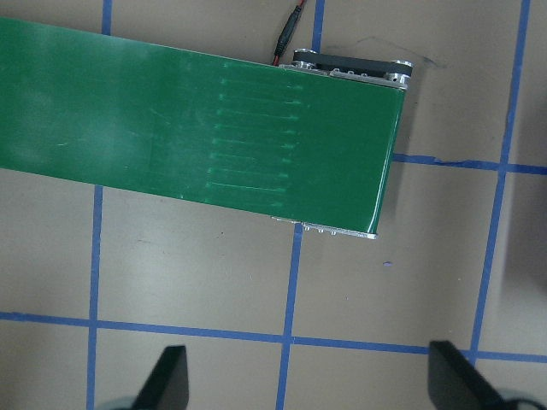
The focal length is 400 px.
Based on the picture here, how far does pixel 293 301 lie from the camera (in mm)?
498

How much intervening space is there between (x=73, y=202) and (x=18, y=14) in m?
0.227

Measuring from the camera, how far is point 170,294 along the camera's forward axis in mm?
495

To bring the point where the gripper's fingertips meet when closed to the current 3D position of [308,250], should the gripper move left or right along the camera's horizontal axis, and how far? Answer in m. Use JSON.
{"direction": "right", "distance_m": 0.026}

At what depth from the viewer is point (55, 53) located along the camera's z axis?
1.304ft

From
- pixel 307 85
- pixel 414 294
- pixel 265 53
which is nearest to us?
pixel 307 85

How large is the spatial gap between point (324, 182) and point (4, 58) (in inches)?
13.76

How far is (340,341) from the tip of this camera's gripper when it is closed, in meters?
0.371

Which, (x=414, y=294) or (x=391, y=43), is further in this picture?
(x=414, y=294)

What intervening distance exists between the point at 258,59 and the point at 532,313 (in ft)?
1.536

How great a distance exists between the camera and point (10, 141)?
40.6 cm

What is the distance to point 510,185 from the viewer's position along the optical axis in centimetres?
48.3

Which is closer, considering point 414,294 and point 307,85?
point 307,85

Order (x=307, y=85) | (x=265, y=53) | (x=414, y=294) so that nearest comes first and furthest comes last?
(x=307, y=85), (x=265, y=53), (x=414, y=294)

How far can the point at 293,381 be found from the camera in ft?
1.677

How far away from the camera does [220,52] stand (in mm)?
461

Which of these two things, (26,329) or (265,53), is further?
(26,329)

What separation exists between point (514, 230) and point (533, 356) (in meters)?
0.172

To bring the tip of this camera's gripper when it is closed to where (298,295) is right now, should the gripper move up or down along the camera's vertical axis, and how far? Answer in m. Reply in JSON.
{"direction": "down", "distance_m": 0.058}

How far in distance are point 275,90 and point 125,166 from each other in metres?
0.173

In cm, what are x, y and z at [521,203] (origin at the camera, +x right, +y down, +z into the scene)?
(30.0, 0.2, 48.6)

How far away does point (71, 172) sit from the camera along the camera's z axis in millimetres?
408

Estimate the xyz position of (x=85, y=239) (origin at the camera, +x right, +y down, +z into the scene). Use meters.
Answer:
(-0.238, 0.046, 0.486)

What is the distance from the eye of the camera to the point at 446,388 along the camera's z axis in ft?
0.426

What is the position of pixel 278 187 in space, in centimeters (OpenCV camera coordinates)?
(0.0, -1.5, 40.9)

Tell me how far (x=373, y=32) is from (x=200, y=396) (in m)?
0.502

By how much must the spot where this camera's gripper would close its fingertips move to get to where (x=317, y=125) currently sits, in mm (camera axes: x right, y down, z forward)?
(29, -138, 243)
